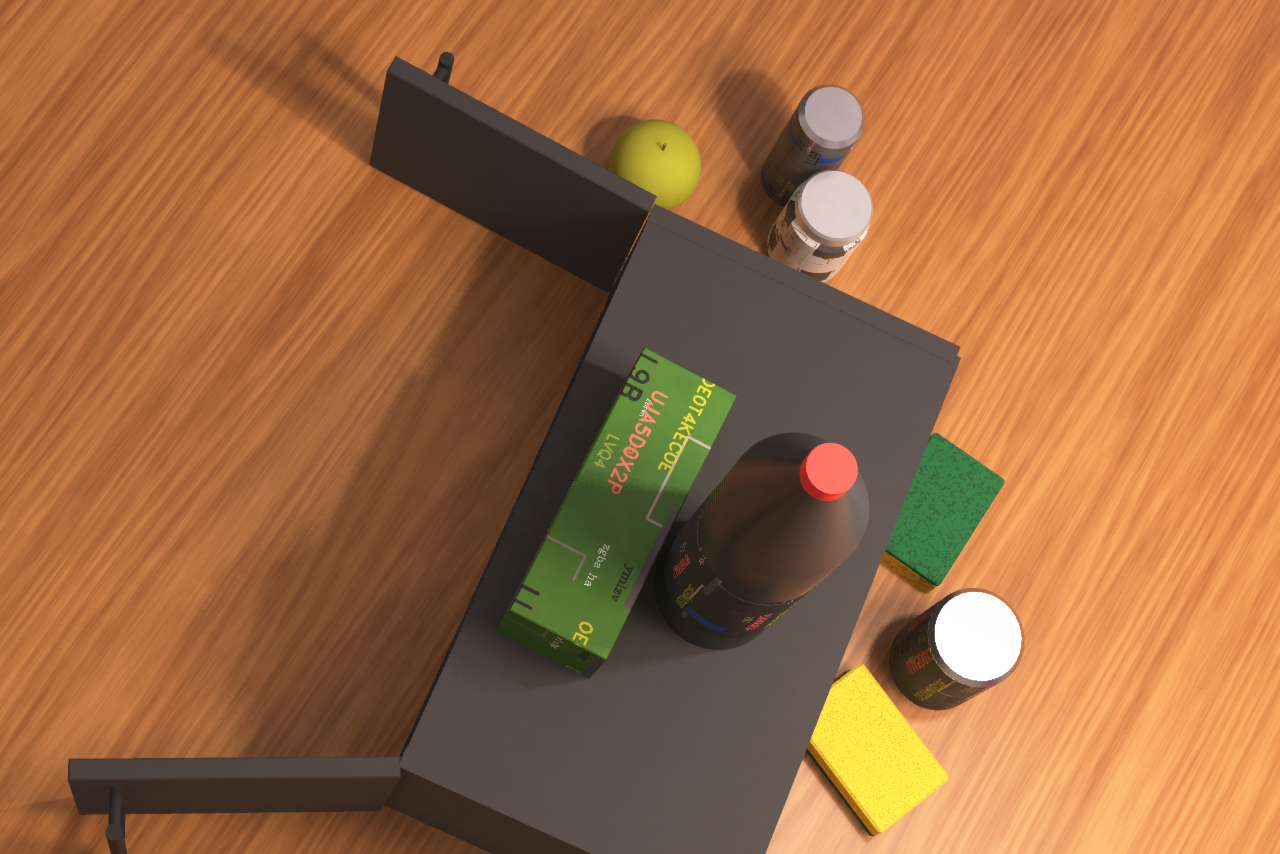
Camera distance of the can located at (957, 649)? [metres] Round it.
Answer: 1.7 m.
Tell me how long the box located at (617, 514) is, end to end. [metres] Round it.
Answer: 0.2 m.
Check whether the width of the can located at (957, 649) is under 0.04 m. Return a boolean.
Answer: False
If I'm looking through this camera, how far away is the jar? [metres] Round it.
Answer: 1.8 m.
